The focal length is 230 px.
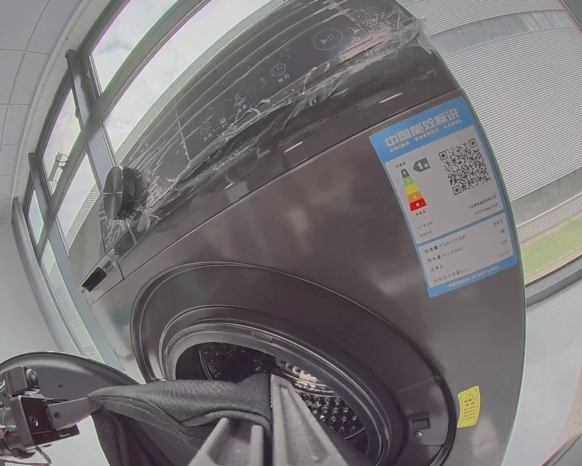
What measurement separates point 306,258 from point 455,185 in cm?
10.9

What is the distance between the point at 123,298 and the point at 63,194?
2315mm

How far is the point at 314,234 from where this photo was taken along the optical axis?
15.7 cm

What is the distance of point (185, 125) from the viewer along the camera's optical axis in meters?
0.171

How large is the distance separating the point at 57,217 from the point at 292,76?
113.68 inches

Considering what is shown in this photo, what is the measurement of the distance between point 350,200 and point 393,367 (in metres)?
0.141

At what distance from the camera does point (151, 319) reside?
0.844 feet

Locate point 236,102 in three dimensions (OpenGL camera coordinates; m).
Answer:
(-0.037, 0.096, -0.150)

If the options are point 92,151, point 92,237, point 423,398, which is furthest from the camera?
point 92,151

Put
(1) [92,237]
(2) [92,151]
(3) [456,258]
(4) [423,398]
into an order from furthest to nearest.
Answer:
(2) [92,151], (1) [92,237], (4) [423,398], (3) [456,258]

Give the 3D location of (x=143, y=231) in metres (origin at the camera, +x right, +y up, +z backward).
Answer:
(-0.154, 0.005, -0.207)

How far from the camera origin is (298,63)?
0.131m

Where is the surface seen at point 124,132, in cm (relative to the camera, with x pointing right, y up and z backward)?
(-108.3, 71.1, -121.1)

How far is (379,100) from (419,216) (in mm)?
75

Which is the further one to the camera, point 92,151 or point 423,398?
point 92,151

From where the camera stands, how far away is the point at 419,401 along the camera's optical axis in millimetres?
157

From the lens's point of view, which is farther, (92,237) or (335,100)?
(92,237)

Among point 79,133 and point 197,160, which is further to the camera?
point 79,133

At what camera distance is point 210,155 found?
161 millimetres

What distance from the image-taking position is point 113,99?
3.668 feet

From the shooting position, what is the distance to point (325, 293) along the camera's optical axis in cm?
16.7

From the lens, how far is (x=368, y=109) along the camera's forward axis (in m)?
0.131

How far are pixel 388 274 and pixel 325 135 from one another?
9.9 centimetres
